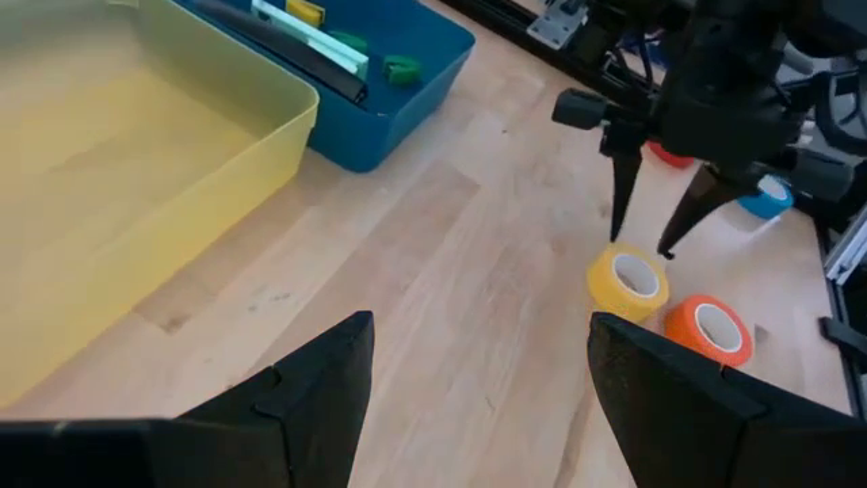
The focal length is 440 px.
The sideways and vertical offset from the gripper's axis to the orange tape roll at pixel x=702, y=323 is 210 mm right and 126 mm down.
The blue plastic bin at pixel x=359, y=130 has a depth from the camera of 323 mm.
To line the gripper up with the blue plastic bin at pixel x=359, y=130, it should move 68 mm left and 27 mm up.
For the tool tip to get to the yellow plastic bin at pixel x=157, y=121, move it 221 mm left, 34 mm up and 243 mm forward.
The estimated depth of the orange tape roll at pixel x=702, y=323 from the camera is 362 mm.
